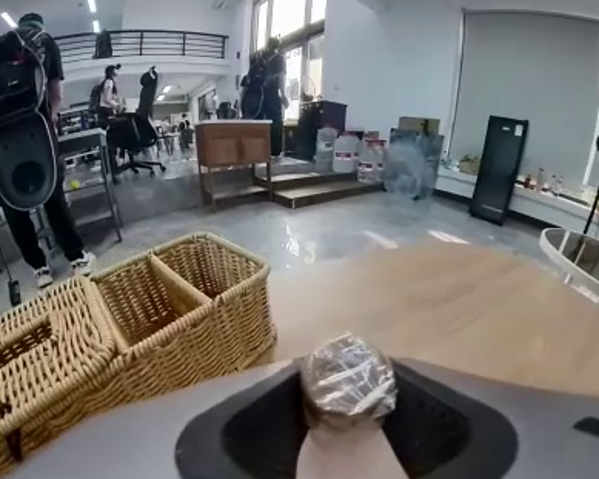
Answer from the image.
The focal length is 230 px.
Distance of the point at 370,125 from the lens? 334 centimeters
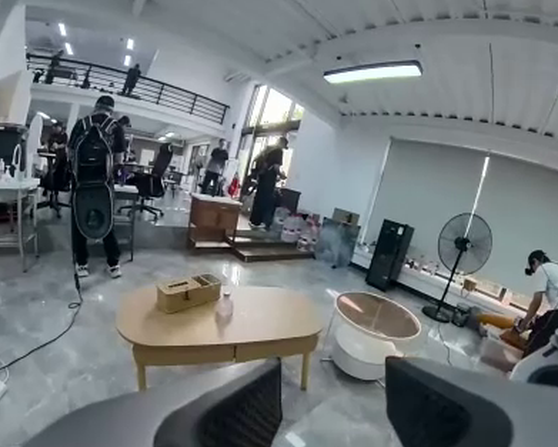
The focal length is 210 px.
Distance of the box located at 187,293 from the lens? 98 centimeters
